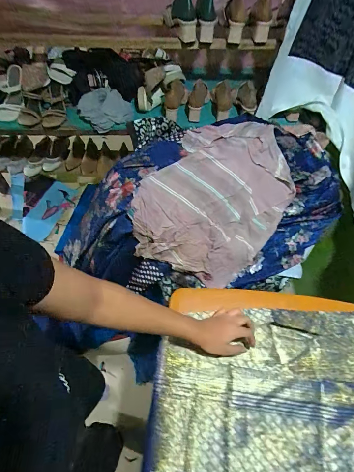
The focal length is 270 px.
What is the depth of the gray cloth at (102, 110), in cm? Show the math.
Edge pixels: (83, 119), (126, 100)
Physical span: about 18.6 cm
Span in pixels = sqrt((126 - 83)^2 + (119 - 100)^2) = 47 px
Distance from the camera = focal length * physical span / span in pixels = 270 * 18.6 / 47 = 106.9 cm
